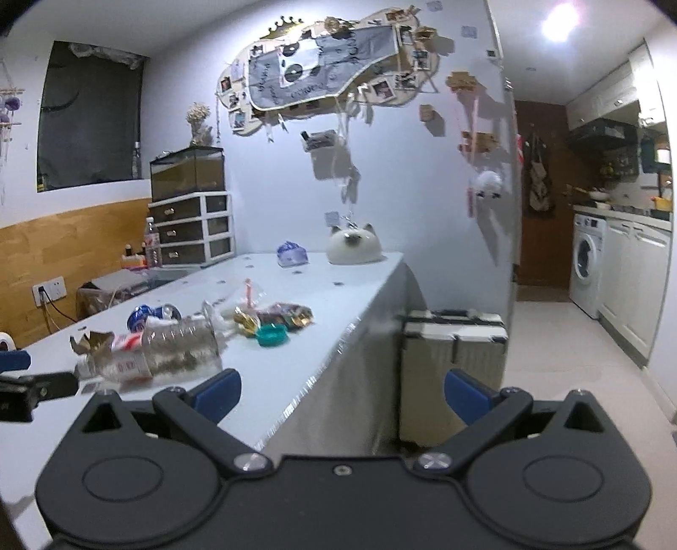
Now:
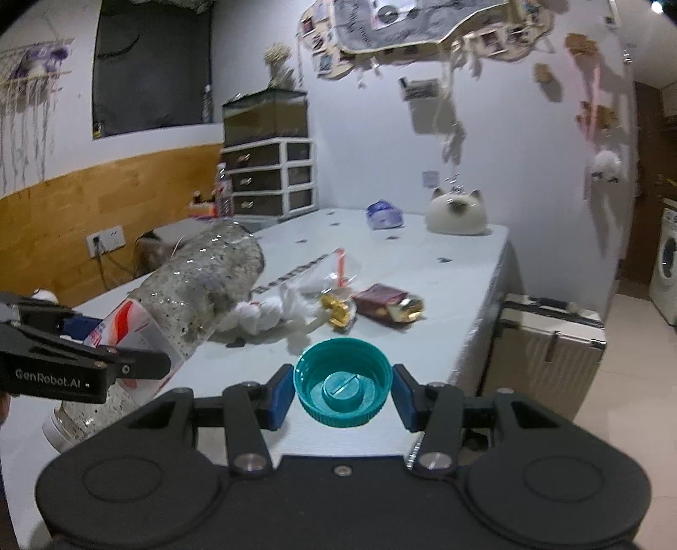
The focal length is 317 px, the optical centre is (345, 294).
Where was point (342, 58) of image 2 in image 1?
[253, 115]
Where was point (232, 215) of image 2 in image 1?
[160, 266]
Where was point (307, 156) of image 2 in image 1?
[225, 208]
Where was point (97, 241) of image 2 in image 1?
[42, 291]
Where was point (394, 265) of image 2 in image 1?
[295, 291]
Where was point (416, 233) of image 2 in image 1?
[319, 267]
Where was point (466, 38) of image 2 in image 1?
[360, 89]
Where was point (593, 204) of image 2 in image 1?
[480, 220]
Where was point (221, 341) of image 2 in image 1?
[160, 353]
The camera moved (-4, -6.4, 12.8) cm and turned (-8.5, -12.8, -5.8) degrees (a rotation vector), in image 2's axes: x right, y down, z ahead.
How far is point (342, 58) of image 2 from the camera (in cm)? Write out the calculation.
Match in image 1: (253, 115)
Lens distortion: too large to triangulate
Depth by eye ≈ 93.3 cm
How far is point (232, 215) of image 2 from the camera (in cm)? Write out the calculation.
Match in image 1: (160, 266)
Lens distortion: too large to triangulate
Depth by eye ≈ 119.5 cm
